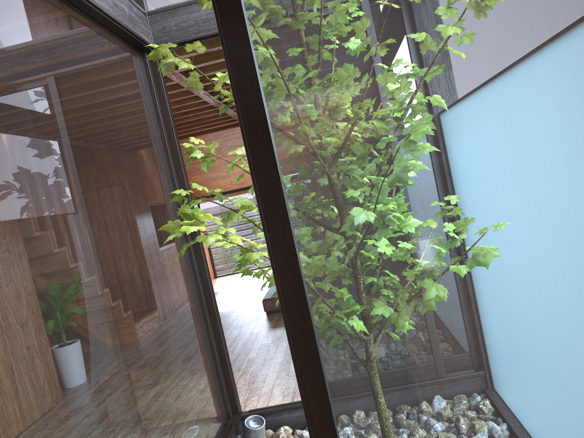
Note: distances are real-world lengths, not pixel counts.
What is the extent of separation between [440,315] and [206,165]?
1.80m

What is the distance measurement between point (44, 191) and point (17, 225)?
204mm

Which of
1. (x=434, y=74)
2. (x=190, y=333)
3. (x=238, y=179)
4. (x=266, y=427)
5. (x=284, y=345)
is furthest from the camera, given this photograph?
(x=284, y=345)

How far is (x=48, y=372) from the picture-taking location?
1493 millimetres

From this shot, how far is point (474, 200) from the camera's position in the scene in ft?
2.99

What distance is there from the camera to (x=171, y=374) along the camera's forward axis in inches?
94.1

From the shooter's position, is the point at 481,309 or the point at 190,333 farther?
the point at 190,333

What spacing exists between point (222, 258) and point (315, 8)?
8848 mm

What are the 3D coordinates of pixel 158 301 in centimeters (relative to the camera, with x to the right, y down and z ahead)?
(-68, 38, 242)

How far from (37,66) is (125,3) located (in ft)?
3.41

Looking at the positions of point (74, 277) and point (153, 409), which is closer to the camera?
point (74, 277)

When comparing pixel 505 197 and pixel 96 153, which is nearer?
pixel 505 197

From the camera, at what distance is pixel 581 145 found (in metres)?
0.89

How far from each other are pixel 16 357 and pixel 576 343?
1.36 m

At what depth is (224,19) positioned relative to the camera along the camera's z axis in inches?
35.4

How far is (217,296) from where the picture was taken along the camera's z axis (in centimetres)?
756

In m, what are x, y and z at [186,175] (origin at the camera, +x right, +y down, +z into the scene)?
(-0.69, -0.28, 3.06)

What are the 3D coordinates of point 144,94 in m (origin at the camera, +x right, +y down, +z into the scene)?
(-0.88, -0.71, 2.83)

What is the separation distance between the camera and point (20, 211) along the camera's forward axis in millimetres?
1523

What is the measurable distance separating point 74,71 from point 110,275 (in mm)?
845

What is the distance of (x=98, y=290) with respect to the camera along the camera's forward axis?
1879 mm

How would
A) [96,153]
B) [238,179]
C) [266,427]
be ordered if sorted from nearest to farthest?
1. [96,153]
2. [238,179]
3. [266,427]

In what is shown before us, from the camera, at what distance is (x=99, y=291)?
1.89m
